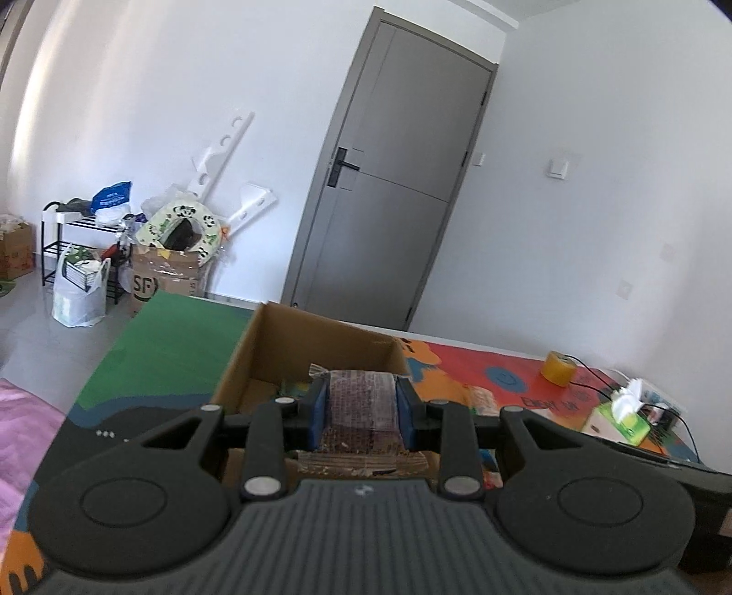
Question: Which lies at a shorter distance from the camera: point (267, 493) or point (88, 192)?
A) point (267, 493)
B) point (88, 192)
Answer: A

Question: Can you tell me whether point (278, 451) or point (375, 254) is closer to the camera?
A) point (375, 254)
B) point (278, 451)
Answer: B

Question: Looking at this photo, is point (205, 72) farther from the camera than point (257, 322)?
A) Yes
B) No
Answer: A

Question: From the camera, how far is point (415, 297)?
A) 0.42 m
B) 1.29 m
C) 0.74 m
D) 2.26 m
Answer: D

Question: Say how far point (257, 322) is from point (415, 297).
A) 1.99 m
B) 1.32 m
Answer: A

Question: What's the length of the vector from point (278, 451) to point (375, 254)?
A) 2.03 m
B) 1.44 m
Answer: A

